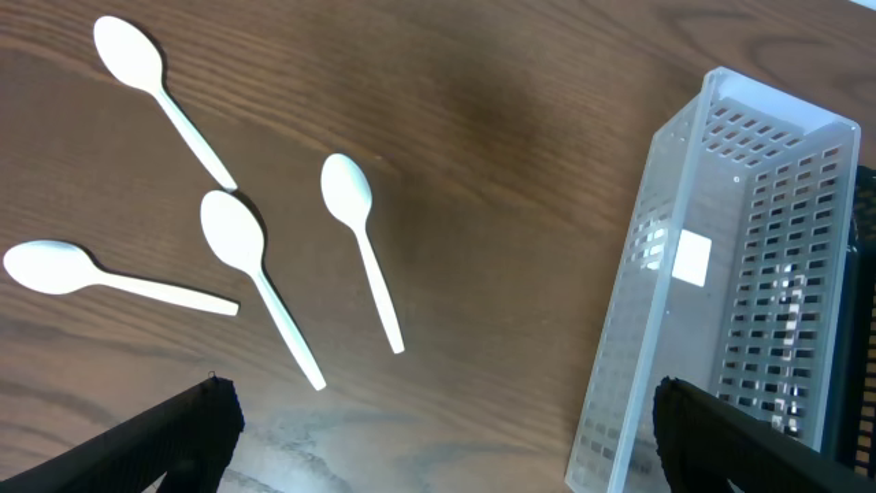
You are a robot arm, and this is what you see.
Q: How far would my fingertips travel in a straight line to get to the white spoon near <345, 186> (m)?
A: 0.287
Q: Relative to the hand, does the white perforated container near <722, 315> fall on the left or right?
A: right
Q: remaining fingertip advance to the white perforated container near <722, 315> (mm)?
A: 252
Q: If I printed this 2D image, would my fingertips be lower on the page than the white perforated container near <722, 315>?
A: yes
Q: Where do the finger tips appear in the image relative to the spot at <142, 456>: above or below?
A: above
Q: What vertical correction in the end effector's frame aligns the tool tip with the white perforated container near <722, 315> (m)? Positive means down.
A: 0.153
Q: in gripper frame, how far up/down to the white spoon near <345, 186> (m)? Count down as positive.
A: 0.042
